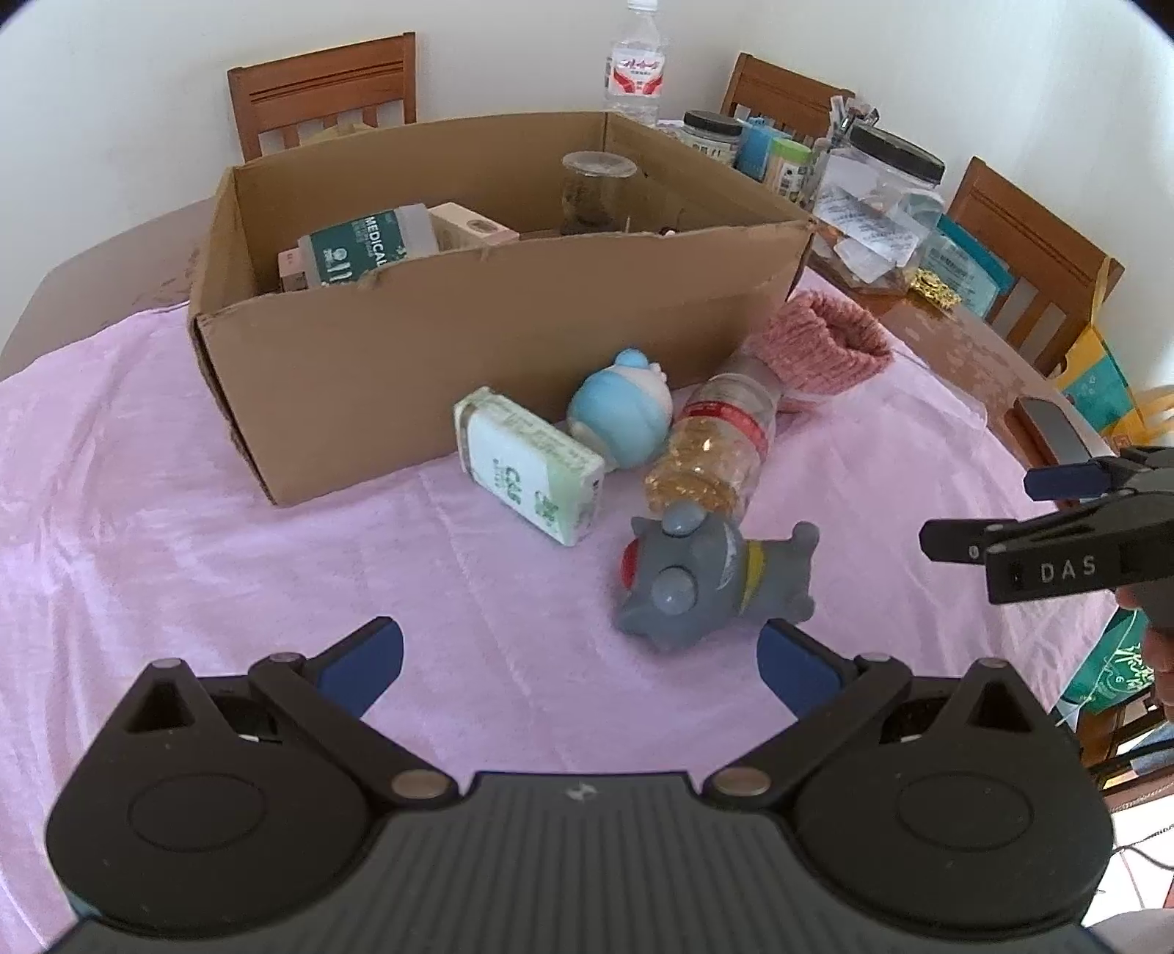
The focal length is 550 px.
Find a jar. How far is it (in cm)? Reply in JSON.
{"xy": [878, 207], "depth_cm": 39.5}
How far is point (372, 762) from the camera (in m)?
0.06
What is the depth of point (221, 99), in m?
0.67
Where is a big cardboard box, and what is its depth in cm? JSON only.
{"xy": [336, 385], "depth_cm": 18.7}
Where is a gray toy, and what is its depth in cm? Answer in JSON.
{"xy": [690, 574], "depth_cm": 18.5}
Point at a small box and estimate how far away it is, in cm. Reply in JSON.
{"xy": [458, 227], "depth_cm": 32.2}
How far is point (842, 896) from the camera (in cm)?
3.9
